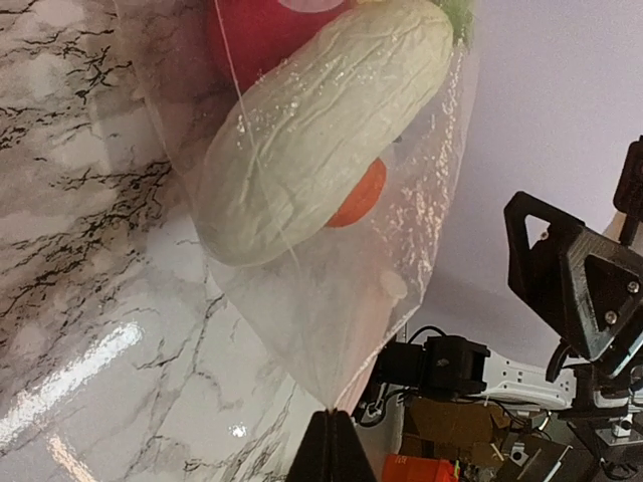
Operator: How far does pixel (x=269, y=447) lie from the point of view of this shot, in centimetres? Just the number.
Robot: 22.7
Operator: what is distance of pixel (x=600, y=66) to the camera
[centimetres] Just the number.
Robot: 36.2
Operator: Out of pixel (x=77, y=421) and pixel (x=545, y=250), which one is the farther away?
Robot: pixel (x=545, y=250)
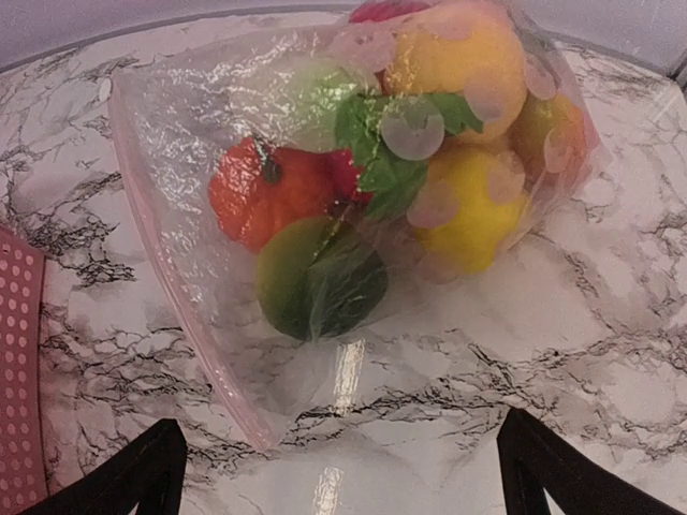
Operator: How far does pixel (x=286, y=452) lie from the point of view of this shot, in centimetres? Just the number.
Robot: 21.7
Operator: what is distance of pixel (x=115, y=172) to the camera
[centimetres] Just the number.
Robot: 30.4
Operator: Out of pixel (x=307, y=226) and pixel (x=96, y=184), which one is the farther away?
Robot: pixel (x=96, y=184)
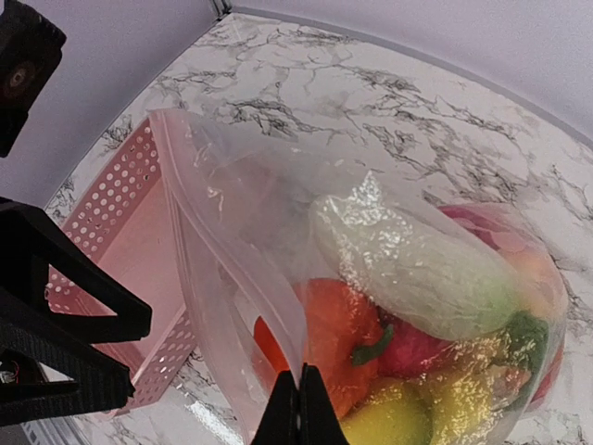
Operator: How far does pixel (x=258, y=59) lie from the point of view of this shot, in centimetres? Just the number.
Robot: 47.7
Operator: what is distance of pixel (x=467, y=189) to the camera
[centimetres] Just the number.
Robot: 31.9
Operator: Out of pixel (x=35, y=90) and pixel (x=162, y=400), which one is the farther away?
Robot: pixel (x=162, y=400)
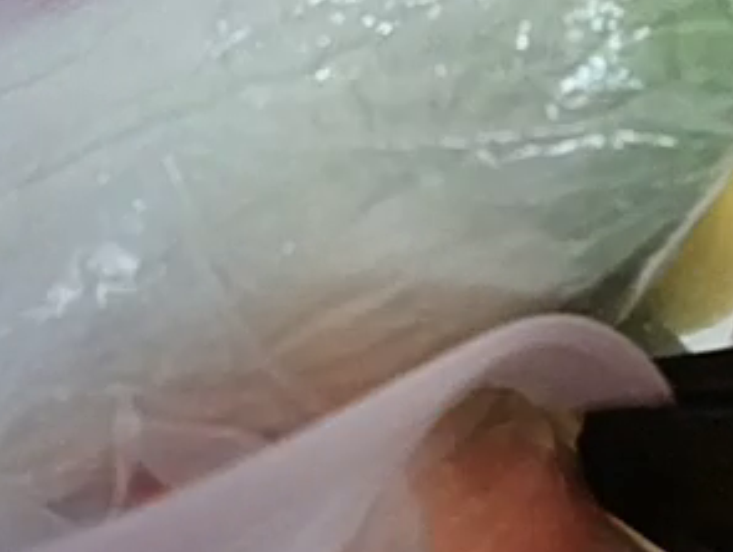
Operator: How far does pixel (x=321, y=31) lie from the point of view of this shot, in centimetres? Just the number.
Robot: 6.9
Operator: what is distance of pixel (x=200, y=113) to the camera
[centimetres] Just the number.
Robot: 7.1
